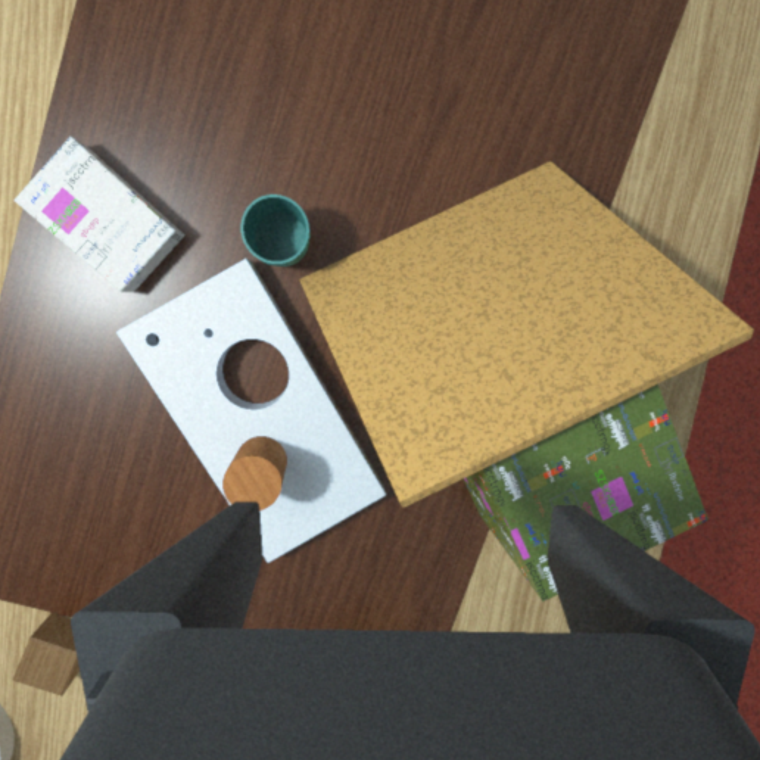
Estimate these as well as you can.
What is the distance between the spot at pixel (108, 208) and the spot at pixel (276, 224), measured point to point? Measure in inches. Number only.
3.7
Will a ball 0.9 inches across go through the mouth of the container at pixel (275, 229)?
yep
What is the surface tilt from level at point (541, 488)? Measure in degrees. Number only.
0
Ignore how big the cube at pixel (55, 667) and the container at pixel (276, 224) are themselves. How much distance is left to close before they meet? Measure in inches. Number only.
10.6
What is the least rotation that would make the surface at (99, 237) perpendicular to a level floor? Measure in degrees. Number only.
90
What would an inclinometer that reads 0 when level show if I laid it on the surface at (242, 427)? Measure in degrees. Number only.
0
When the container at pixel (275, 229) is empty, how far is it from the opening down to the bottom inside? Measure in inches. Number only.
1.9
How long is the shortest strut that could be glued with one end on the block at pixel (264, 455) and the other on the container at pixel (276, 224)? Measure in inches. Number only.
0.2
